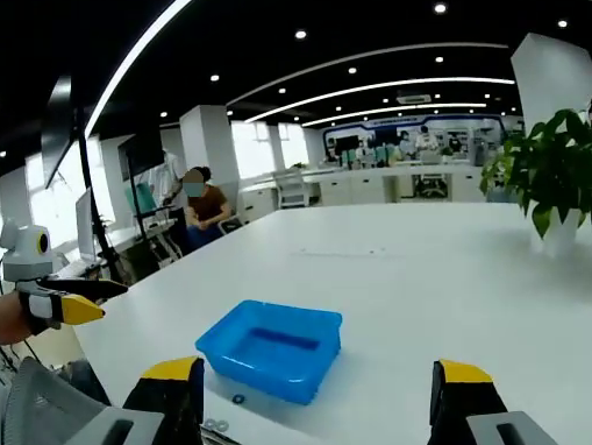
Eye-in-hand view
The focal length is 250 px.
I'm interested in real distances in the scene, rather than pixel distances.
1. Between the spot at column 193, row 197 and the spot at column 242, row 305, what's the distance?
~2004 mm
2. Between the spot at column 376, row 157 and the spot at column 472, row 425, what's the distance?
~5557 mm
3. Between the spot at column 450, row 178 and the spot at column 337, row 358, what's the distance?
~2611 mm
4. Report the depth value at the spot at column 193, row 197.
~2132 mm
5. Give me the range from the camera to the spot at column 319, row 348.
~235 mm
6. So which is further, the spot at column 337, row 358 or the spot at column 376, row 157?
The spot at column 376, row 157
